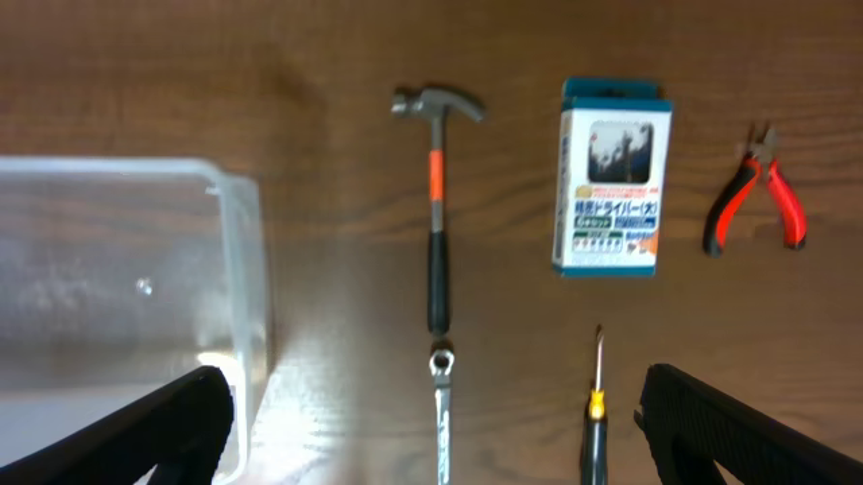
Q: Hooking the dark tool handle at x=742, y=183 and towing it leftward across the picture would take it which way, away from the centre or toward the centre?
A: Toward the centre
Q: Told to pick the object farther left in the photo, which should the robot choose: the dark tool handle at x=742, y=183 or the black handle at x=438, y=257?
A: The black handle
